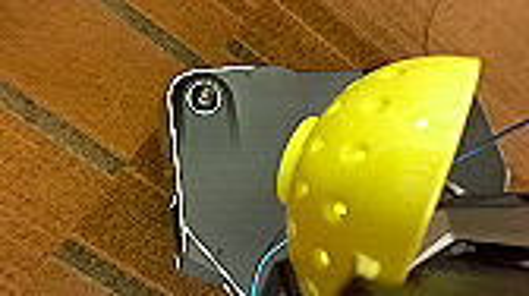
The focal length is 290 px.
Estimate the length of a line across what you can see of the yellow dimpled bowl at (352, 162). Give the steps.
Real size ≈ 5.2 cm
Endpoints: (291, 142), (437, 191)
Size in pixels = √((437 - 291)² + (191 - 142)²) = 154 px
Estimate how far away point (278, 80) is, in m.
0.51
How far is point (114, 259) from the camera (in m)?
0.64
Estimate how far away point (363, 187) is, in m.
0.08
